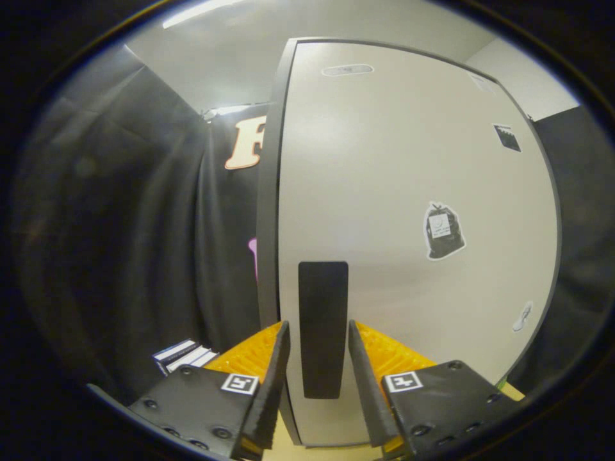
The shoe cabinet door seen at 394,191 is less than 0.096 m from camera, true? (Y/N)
N
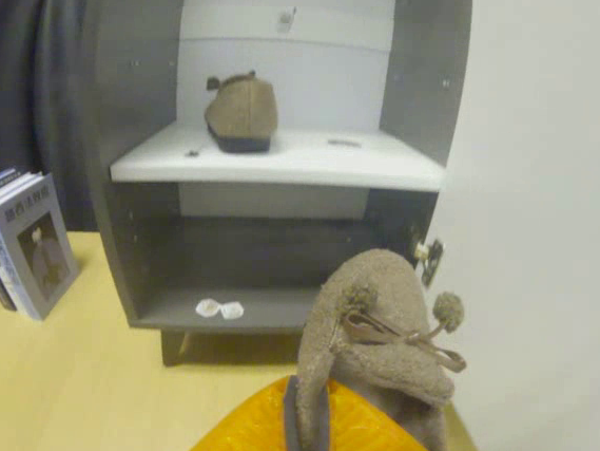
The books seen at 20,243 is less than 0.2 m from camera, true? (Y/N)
N
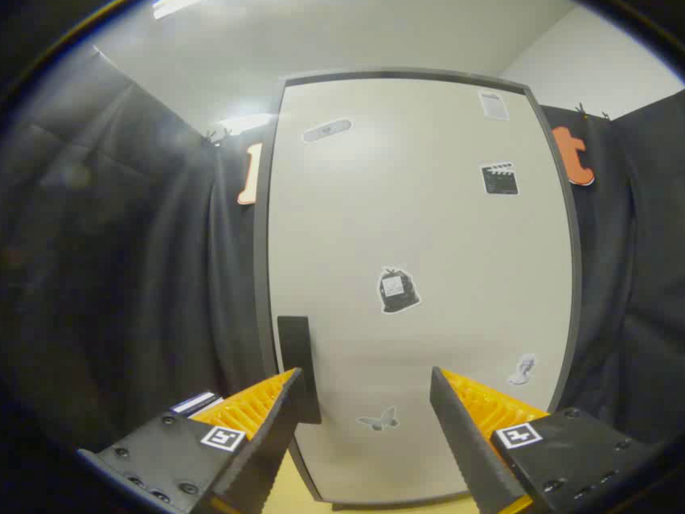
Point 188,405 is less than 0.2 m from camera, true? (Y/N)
N
